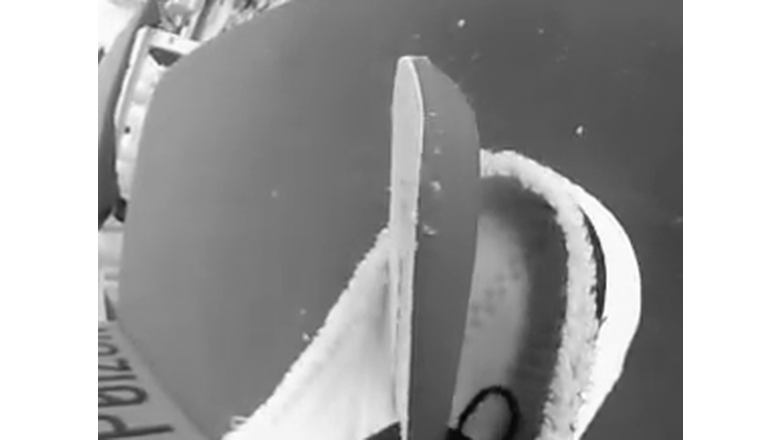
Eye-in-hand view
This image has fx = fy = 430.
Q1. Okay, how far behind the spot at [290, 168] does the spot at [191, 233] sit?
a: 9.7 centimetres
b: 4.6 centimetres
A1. a: 9.7 centimetres

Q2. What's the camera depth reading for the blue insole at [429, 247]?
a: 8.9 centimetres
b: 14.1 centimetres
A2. a: 8.9 centimetres

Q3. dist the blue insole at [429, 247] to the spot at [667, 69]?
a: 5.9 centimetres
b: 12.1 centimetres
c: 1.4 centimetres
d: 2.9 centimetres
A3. b: 12.1 centimetres

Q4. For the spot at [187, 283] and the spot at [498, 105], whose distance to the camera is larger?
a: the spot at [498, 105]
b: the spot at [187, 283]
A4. b: the spot at [187, 283]

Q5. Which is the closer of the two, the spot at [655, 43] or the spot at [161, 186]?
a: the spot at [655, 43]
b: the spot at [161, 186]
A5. a: the spot at [655, 43]

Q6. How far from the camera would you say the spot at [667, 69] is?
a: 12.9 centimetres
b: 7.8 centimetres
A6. a: 12.9 centimetres

